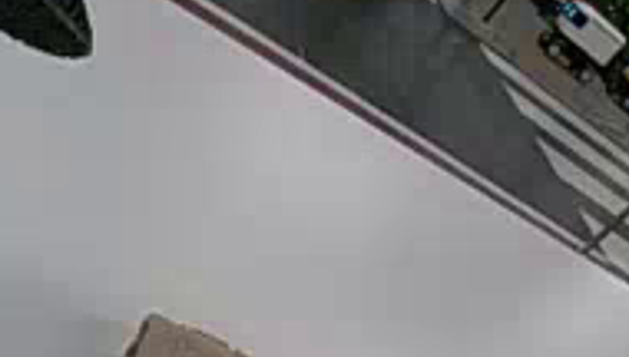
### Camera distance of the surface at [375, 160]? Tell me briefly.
The surface at [375, 160] lies at roughly 66cm from the camera.

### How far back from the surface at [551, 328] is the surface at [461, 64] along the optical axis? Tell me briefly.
The surface at [461, 64] is farther from the camera than the surface at [551, 328] by 495cm.

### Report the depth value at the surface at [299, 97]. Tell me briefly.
From where the picture was taken, the surface at [299, 97] is about 67cm away.

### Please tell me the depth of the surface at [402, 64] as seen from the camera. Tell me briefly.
From the lens, the surface at [402, 64] is about 436cm away.

